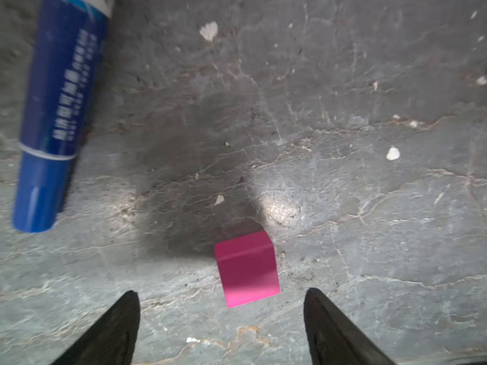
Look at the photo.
Compute the displacement from the fingertips to the magenta block in the end-effector frame.
Answer:
Right by 0.012 metres, up by 0.010 metres, forward by 0.019 metres
What's the sideways correction so the jaws line up with the blue-and-white marker pen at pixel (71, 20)?
Answer:
Left by 0.048 metres
If the gripper moves 0.012 metres in the direction it points, is it still short of the blue-and-white marker pen, or not? Return a boolean.
Answer:
True
vertical offset, wrist-cam image, gripper line to the blue-and-white marker pen
Answer:
Up by 0.100 metres
